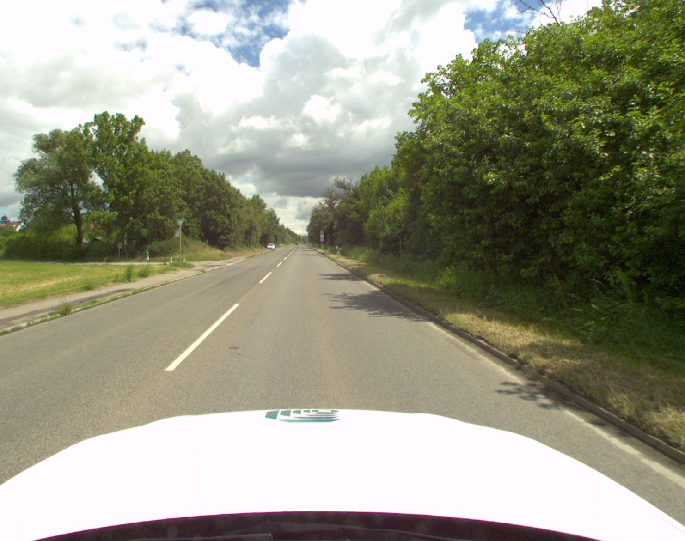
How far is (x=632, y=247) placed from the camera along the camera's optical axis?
801 cm

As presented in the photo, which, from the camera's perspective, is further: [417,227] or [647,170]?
[417,227]

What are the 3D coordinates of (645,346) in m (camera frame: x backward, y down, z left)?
(-6.57, 0.98, -3.99)

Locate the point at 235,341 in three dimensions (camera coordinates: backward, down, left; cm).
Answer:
(-689, 108, 171)

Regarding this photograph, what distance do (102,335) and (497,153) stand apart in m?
9.08

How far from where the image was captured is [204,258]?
42.9 m

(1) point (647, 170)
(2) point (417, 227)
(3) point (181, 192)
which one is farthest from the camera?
(3) point (181, 192)

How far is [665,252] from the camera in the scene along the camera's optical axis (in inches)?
313

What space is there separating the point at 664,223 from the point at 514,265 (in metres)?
3.82

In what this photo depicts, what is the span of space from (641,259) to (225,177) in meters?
51.0

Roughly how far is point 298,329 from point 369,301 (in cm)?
403

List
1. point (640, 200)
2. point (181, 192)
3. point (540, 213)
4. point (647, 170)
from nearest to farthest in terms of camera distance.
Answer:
point (640, 200), point (647, 170), point (540, 213), point (181, 192)

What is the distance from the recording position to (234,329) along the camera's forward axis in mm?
7980

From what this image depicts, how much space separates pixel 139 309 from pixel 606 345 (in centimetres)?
992

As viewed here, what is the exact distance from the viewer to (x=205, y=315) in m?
9.60

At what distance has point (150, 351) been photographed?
6.29 metres

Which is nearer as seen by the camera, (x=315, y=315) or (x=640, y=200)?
(x=640, y=200)

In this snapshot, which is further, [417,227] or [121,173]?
[121,173]

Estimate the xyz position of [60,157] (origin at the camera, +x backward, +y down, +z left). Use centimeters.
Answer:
(-4329, -1164, 2969)

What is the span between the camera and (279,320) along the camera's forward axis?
8.84 metres

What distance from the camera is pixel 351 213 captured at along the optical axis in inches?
2064

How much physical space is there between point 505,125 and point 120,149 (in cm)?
4838

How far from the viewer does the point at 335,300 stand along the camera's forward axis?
12095 mm
